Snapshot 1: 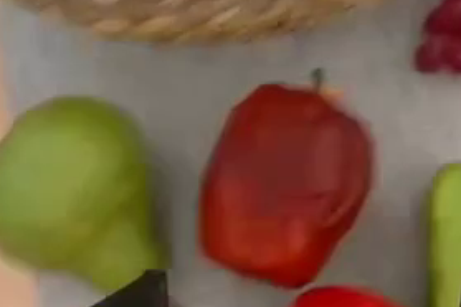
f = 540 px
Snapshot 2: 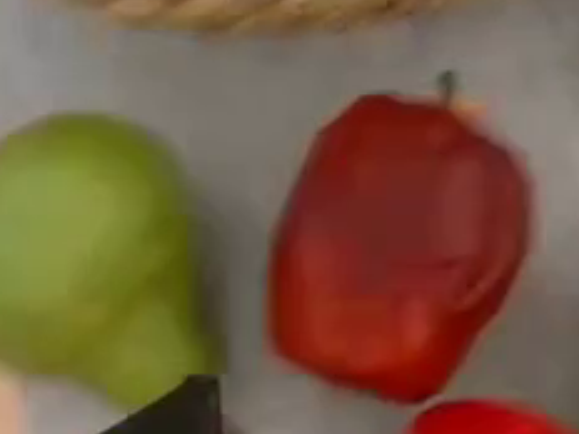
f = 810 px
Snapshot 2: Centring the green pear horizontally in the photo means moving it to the right.
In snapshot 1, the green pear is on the left.
